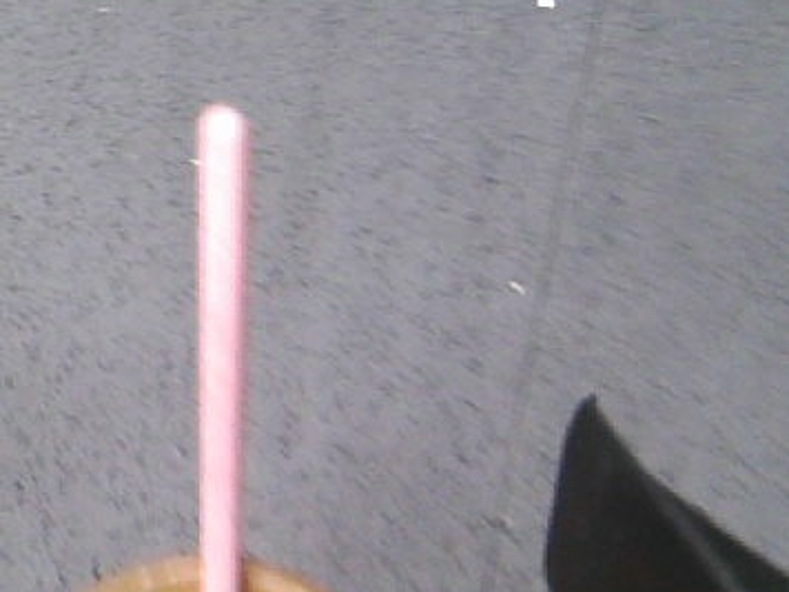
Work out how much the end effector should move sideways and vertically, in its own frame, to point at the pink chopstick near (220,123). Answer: left: 0.3in, then up: 0.9in
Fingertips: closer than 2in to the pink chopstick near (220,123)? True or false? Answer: false
